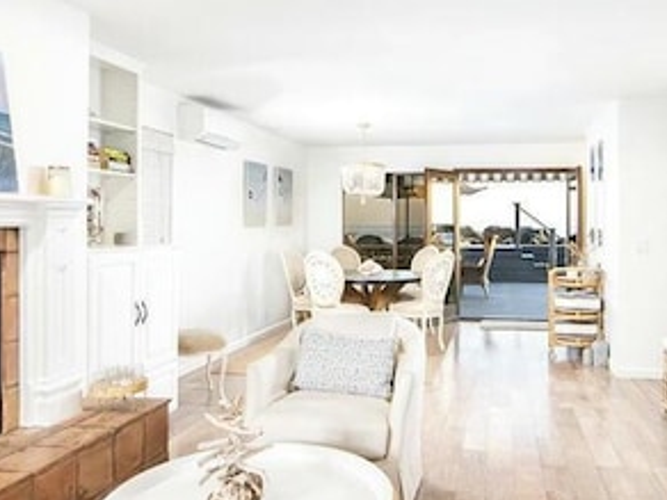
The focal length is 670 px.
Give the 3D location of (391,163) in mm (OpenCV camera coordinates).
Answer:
(844, -1210, 9250)

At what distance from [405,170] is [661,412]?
541 centimetres

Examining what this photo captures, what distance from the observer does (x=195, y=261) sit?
6163 mm

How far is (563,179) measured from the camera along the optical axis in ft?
29.2

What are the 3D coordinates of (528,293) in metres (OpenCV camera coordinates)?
(3.32, 0.73, 11.07)

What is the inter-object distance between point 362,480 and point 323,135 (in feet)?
21.0

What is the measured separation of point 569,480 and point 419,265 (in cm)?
492

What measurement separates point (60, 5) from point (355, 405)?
7.96 ft

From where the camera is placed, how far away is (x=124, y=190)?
457cm

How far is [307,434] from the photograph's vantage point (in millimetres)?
2832

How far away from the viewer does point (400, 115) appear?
21.7 feet

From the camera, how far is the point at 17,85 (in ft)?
10.6

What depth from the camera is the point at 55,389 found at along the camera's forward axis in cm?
336

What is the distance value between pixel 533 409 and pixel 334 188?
211 inches

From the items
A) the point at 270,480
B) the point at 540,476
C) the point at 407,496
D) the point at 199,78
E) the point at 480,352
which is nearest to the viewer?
the point at 270,480

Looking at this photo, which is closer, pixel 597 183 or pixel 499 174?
pixel 597 183

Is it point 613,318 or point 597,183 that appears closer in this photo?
point 613,318

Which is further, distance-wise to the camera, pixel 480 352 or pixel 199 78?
pixel 480 352

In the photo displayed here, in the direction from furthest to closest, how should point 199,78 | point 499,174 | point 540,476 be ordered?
point 499,174, point 199,78, point 540,476

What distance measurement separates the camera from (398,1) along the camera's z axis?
10.6ft

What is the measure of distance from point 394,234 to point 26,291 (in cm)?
663

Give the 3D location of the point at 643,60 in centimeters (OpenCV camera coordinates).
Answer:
(204, -125, 421)

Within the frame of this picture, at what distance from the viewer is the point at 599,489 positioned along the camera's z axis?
320 centimetres
